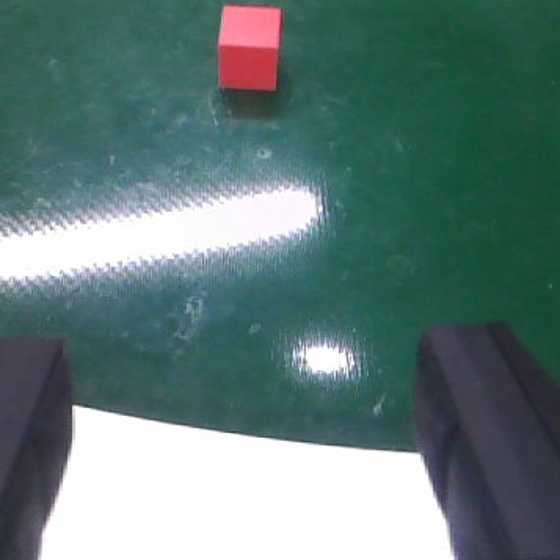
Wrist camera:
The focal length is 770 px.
**Question:** The red cube length?
**Answer:** approximately 0.050 meters

**Question:** Does the red cube fit in 0.05 meters of space side to side?
**Answer:** yes

**Question:** camera to the red cube distance pls
**Answer:** approximately 0.438 meters

